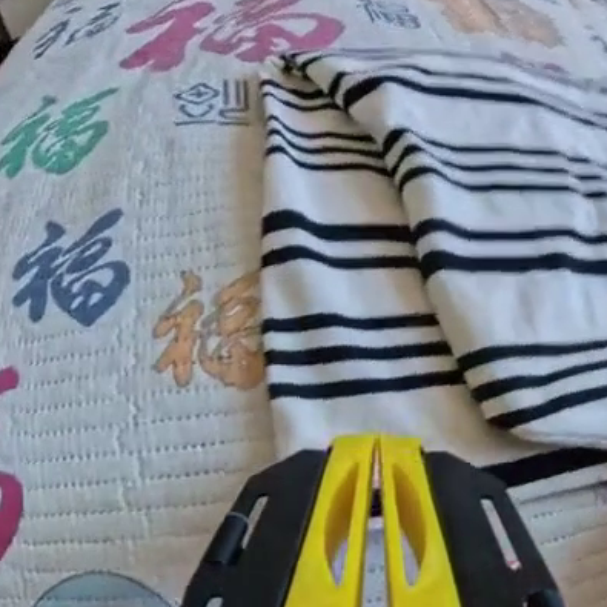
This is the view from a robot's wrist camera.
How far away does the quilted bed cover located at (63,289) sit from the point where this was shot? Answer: About 9.4 in from the camera.
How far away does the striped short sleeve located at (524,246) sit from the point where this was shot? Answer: About 10.1 in from the camera.
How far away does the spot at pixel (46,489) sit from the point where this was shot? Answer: About 7.2 in from the camera.
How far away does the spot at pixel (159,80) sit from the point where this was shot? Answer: About 13.5 in from the camera.
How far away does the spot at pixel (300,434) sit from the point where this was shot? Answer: About 7.3 in from the camera.
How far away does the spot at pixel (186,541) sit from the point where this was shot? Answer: About 6.8 in from the camera.
